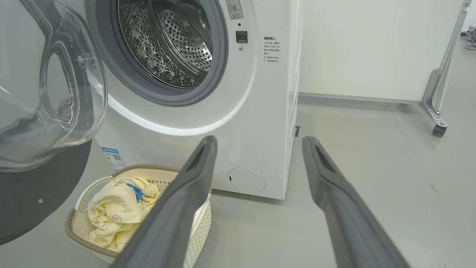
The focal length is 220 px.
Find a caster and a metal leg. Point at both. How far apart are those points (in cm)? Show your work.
Caster: pixel (440, 130), depth ~ 87.3 cm
Metal leg: pixel (426, 104), depth ~ 97.6 cm
Offset across the image ~ 12.6 cm
Depth offset = 97.6 - 87.3 = 10.3 cm
Straight-line distance = sqrt(offset across the image**2 + depth offset**2) = sqrt(12.6**2 + 10.3**2) = 16.3 cm
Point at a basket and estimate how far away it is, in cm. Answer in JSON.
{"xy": [158, 174], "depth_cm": 59.7}
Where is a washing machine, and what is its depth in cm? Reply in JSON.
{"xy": [194, 23], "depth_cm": 77.7}
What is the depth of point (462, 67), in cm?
157.7
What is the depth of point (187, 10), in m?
0.755
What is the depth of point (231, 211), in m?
0.641
